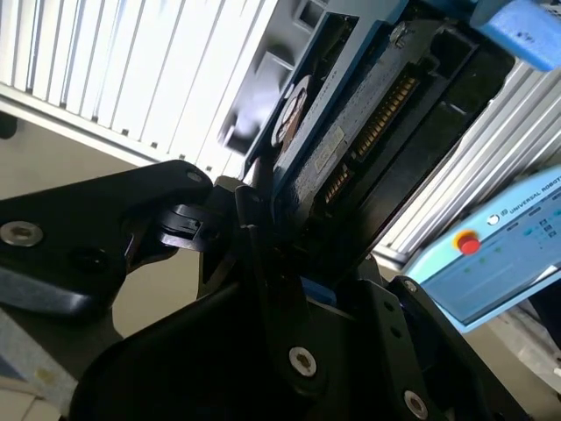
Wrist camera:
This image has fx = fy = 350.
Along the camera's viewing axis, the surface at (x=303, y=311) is 0.077 m out.
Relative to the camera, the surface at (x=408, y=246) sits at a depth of 0.578 m.
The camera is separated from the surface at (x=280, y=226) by 0.118 m.
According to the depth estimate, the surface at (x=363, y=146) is 0.096 m from the camera.
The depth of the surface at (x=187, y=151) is 0.481 m.
